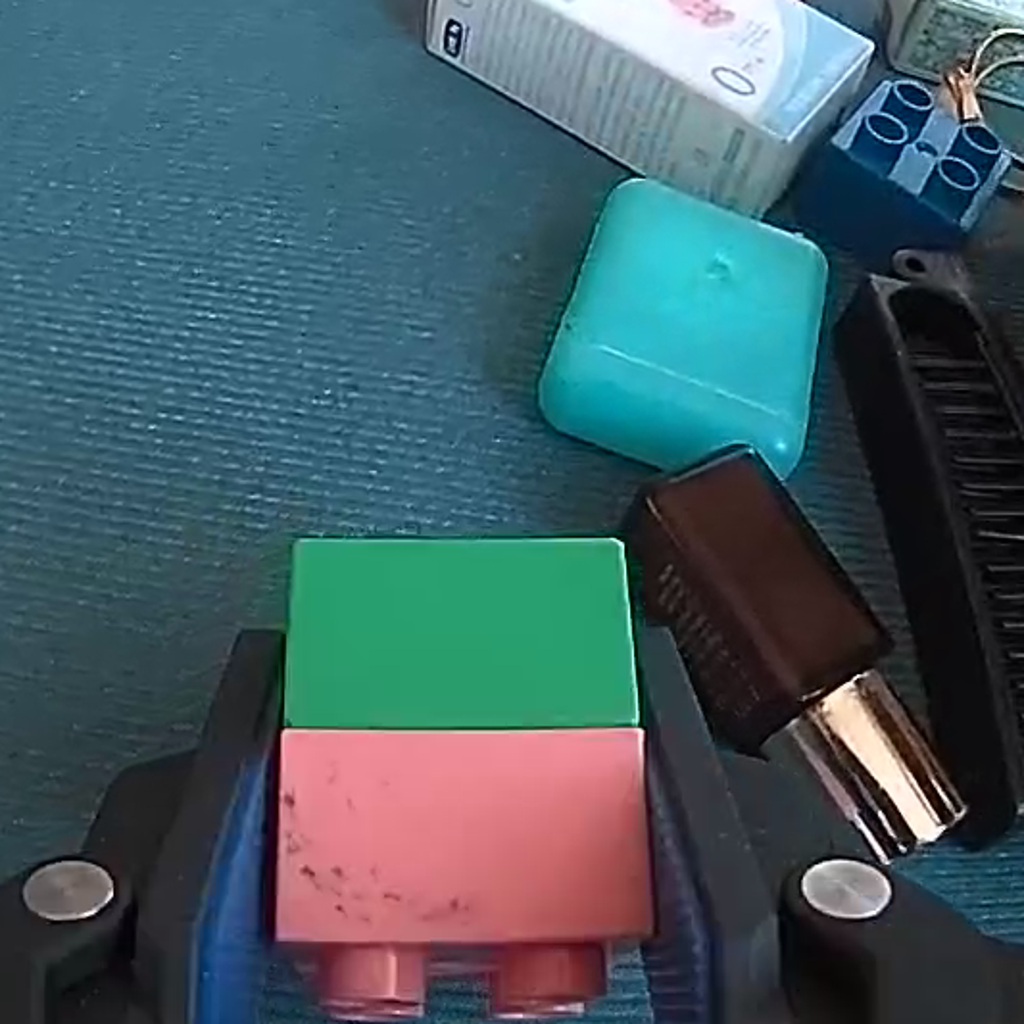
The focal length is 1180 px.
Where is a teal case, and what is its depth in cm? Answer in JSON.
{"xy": [690, 325], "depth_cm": 17.1}
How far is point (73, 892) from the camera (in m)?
0.075
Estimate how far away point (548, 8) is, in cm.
20.6
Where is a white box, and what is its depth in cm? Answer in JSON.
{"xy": [573, 4], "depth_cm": 20.5}
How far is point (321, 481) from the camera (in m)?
0.162
